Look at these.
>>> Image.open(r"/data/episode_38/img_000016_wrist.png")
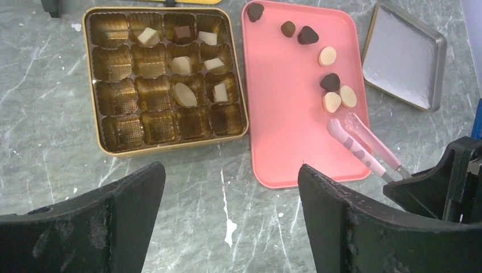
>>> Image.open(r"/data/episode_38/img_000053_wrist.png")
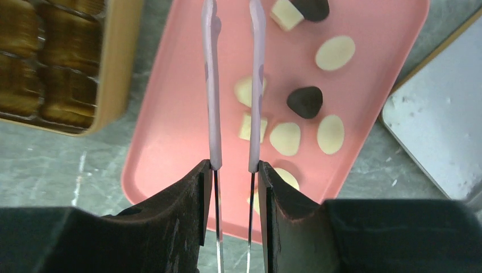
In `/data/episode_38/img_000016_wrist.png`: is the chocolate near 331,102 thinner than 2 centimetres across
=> No
